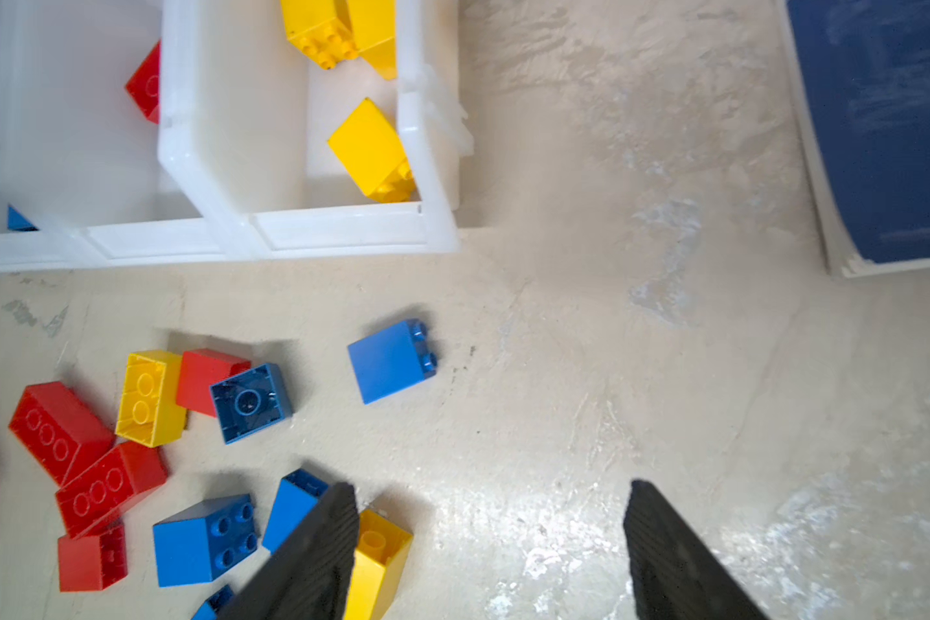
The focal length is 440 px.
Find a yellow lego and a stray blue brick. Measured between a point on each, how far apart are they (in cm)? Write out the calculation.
Yellow lego: pixel (151, 416), depth ≈ 26.9 cm
Stray blue brick: pixel (392, 359), depth ≈ 23.2 cm
Offset across the image ≈ 16.2 cm
Depth offset = 26.9 - 23.2 = 3.7 cm
Total distance = √(offset across the image² + depth offset²) = √(16.2² + 3.7²) = 16.6 cm
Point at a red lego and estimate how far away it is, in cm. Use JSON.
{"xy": [56, 427], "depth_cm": 28.9}
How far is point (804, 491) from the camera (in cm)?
19.2
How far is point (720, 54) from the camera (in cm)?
21.3
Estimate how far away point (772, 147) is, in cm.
20.5
